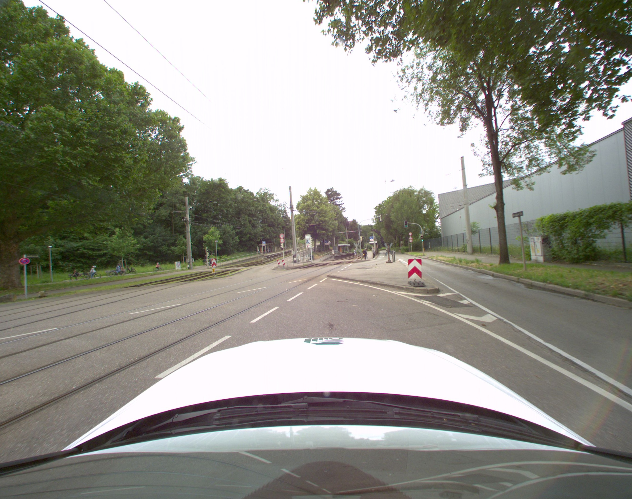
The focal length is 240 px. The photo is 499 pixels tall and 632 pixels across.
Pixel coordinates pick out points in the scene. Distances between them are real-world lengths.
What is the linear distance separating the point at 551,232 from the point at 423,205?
44.5 m

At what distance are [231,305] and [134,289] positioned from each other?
12.4 meters

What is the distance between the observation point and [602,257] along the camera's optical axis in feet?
37.5

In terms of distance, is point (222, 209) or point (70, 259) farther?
point (222, 209)

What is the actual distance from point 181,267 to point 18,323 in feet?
110

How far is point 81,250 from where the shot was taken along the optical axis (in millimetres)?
40612

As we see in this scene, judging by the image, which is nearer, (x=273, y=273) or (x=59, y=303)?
(x=59, y=303)

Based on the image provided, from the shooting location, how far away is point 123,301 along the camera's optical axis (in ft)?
33.9

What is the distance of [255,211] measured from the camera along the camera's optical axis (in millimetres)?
70190

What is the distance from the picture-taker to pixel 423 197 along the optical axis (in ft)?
185

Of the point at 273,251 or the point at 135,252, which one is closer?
the point at 135,252

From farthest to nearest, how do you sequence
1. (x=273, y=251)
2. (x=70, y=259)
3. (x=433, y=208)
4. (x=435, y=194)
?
(x=273, y=251) > (x=433, y=208) > (x=435, y=194) > (x=70, y=259)

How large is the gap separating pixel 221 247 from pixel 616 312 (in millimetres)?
54052

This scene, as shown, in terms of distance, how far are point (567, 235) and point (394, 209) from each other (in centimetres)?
4235

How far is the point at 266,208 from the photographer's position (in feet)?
232

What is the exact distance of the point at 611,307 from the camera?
5.51m

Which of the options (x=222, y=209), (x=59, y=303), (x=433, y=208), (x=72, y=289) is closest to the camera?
(x=59, y=303)

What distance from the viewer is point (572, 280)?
746cm

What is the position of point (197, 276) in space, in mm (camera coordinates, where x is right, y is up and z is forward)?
(-13333, -3014, 25664)

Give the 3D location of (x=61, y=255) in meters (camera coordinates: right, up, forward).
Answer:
(-39.14, -1.05, 35.76)

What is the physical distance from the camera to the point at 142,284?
64.5 ft

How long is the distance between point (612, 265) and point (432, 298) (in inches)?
399

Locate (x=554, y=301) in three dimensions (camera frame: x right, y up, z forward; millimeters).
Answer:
(6362, -1417, 6418)
